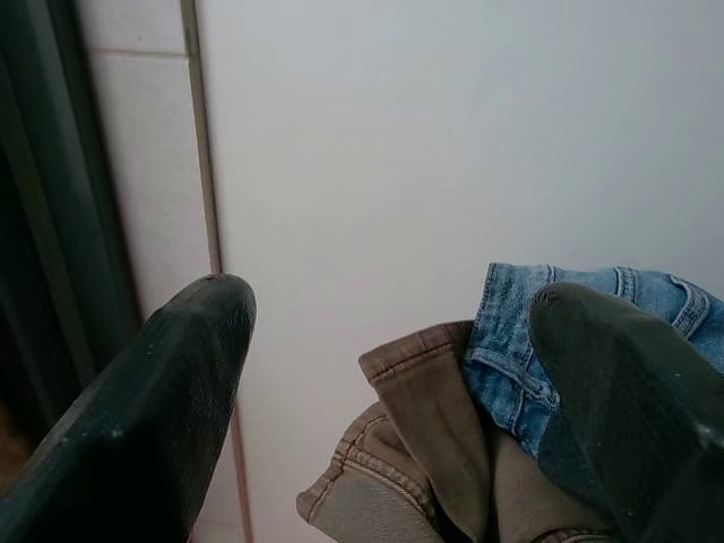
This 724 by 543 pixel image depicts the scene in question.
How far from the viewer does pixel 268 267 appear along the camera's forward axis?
0.466 metres

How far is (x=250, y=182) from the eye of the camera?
1.399ft

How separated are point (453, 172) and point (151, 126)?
26.8 cm

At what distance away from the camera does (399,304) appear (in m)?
0.469

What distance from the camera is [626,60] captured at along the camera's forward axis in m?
0.349

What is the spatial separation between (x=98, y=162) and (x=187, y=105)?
0.098 m

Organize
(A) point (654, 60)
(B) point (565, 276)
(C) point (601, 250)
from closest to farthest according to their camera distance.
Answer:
1. (B) point (565, 276)
2. (A) point (654, 60)
3. (C) point (601, 250)

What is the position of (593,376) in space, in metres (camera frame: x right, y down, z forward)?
(0.039, 0.018, 0.079)

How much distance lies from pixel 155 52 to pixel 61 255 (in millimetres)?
216

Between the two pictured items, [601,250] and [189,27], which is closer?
[189,27]

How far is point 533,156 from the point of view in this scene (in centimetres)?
38.9

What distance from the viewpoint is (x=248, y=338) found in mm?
100

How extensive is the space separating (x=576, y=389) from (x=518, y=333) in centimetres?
20.2

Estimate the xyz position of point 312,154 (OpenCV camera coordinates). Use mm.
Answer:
(-48, -105, 408)

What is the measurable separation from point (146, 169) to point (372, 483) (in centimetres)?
35.4

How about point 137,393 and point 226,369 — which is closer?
point 137,393

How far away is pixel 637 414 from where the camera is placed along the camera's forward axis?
0.066 meters

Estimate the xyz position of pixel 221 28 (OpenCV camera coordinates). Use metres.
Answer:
(-0.118, -0.197, 0.368)

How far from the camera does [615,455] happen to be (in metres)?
0.072

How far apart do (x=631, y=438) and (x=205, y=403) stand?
0.214ft

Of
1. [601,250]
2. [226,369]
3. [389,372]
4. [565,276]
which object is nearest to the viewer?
[226,369]

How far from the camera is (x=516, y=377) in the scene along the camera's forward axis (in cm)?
26.0

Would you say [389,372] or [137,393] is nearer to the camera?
[137,393]
